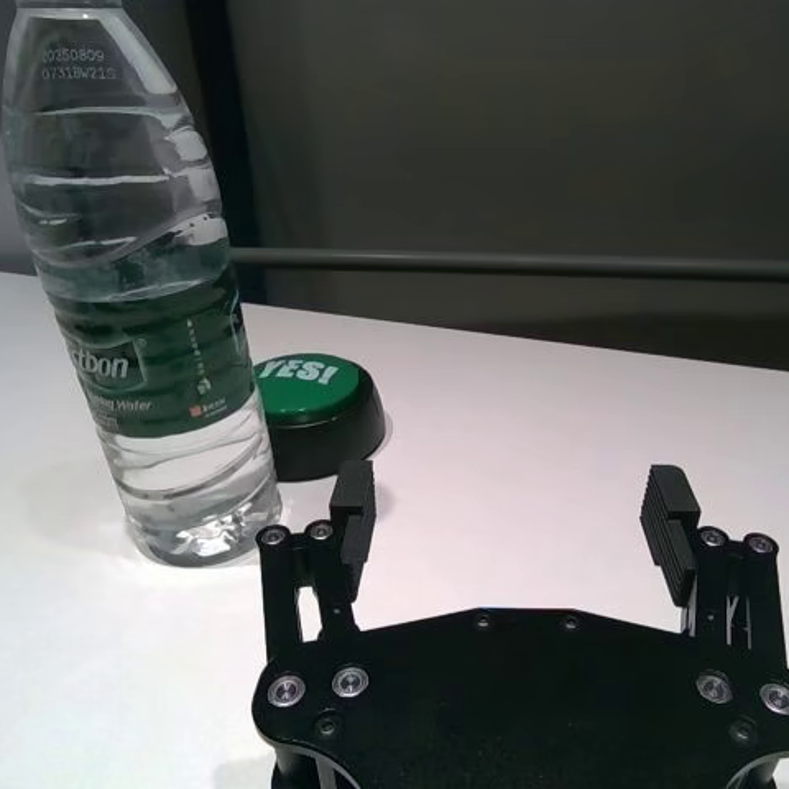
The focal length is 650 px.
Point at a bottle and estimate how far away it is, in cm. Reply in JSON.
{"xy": [114, 188], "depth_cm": 19.8}
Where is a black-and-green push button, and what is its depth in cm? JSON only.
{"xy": [322, 406], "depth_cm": 33.0}
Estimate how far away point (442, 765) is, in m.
0.09
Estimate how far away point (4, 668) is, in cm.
23.9
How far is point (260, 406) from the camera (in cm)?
28.3
